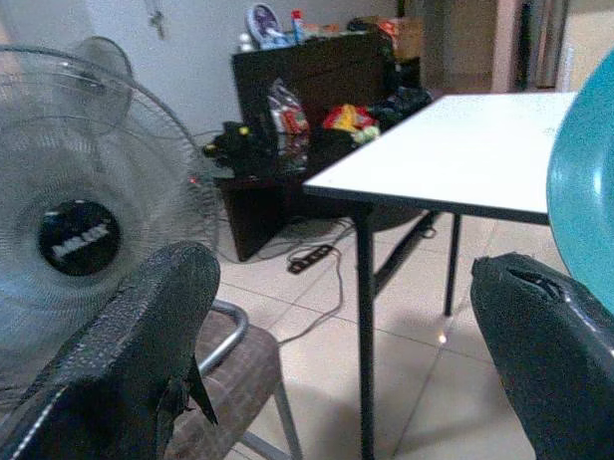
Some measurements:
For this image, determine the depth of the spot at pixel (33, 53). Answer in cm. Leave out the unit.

43.3

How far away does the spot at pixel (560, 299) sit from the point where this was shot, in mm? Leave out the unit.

72

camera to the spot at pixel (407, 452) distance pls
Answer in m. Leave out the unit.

0.848

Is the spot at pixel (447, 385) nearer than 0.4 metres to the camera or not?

No

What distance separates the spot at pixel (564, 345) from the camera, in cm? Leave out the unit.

6.7

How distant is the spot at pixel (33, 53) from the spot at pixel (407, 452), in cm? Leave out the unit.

92.2

